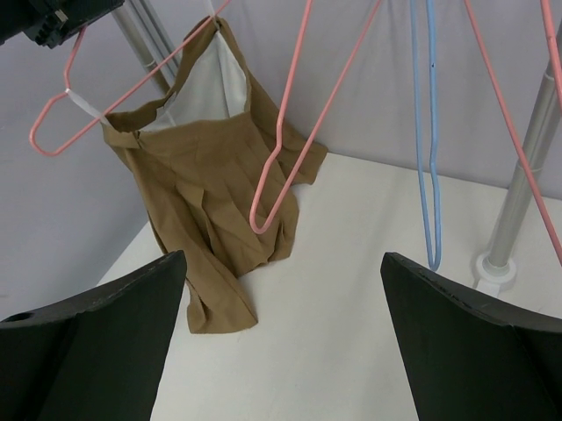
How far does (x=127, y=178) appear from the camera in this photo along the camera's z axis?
82.2 cm

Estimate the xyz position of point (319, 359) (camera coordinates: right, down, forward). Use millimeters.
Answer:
(53, 227, 528)

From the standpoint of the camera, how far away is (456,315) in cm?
8.7

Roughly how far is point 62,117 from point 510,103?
2.612 feet

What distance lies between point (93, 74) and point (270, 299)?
0.569 metres

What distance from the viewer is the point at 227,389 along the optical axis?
53.9 centimetres

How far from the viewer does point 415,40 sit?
0.509 meters

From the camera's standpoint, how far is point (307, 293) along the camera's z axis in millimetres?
593

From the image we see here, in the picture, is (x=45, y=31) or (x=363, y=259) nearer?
(x=45, y=31)

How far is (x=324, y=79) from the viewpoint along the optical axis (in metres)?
0.676

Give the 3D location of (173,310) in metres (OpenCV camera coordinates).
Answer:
(-0.042, 0.037, 0.130)

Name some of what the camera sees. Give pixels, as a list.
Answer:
- pink hanger (279, 130)
- light blue hanger (434, 132)

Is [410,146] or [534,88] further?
[410,146]

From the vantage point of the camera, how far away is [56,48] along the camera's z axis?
62.1cm

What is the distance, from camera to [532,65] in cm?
46.5

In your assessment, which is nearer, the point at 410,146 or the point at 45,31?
the point at 45,31

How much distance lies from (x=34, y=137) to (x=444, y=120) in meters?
0.753

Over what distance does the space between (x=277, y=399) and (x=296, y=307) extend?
0.143 metres
